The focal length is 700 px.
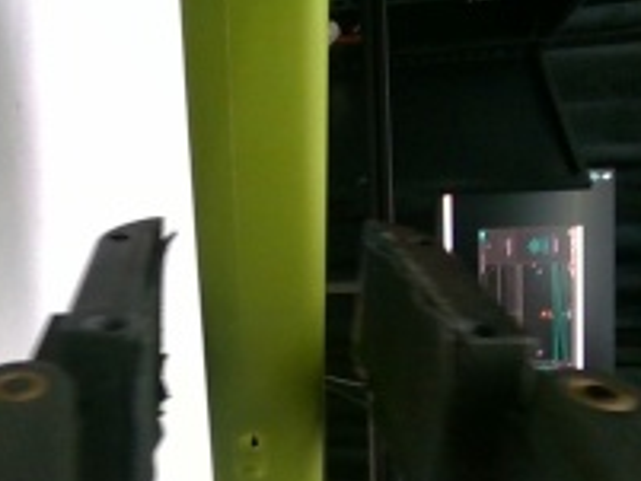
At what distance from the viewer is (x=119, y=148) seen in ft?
0.955

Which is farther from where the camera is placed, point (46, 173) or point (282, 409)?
point (46, 173)

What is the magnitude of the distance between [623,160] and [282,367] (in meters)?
2.705

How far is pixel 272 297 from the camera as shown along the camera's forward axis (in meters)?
0.098

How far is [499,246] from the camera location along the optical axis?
5.659ft

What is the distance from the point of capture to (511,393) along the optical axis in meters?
0.083

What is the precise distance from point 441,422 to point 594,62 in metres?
2.709

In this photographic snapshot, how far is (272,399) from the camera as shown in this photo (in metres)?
0.107

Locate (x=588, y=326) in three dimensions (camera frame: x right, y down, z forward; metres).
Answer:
(0.612, 0.200, 1.765)

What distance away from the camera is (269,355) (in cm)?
10.2

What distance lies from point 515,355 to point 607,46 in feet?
8.960

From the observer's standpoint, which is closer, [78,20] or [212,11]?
[212,11]

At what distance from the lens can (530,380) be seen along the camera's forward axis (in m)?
0.081

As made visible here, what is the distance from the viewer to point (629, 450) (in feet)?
0.224

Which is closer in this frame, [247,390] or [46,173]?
[247,390]

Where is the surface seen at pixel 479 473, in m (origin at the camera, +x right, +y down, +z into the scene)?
(0.018, 0.027, 0.085)
